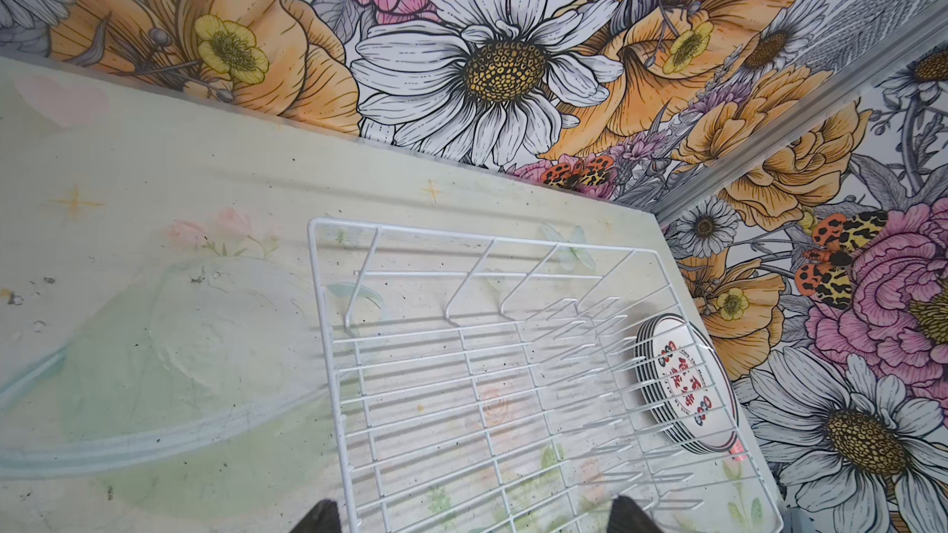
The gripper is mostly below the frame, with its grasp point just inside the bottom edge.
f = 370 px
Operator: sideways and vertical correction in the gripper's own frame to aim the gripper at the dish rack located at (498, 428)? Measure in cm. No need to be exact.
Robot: It's 3 centimeters right and 19 centimeters down.
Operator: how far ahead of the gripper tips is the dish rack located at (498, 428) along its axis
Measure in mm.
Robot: Looks like 233 millimeters.
